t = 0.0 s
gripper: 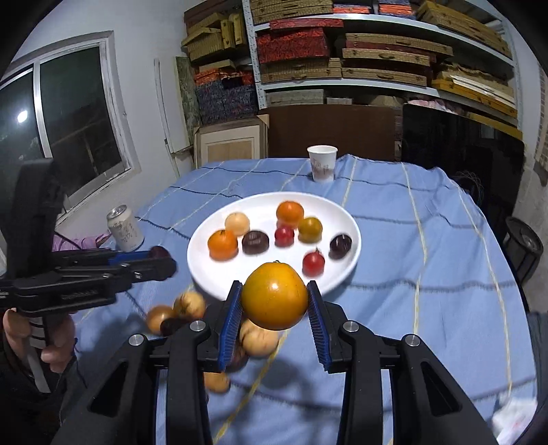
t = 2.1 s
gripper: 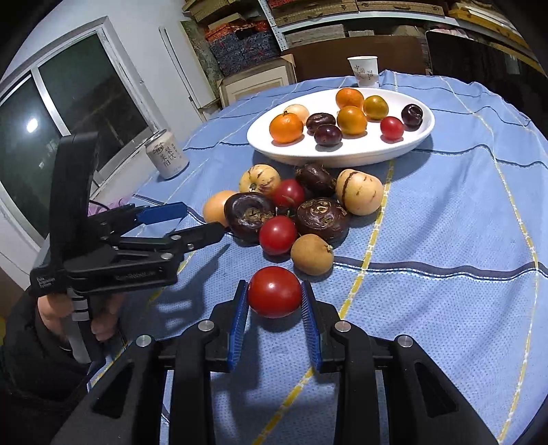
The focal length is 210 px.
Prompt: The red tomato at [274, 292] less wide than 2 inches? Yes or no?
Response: yes

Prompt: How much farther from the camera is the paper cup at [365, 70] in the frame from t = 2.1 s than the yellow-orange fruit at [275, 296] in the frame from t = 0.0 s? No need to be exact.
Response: 9 inches

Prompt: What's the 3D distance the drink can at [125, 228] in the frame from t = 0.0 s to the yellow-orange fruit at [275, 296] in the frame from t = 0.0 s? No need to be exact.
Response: 15 inches

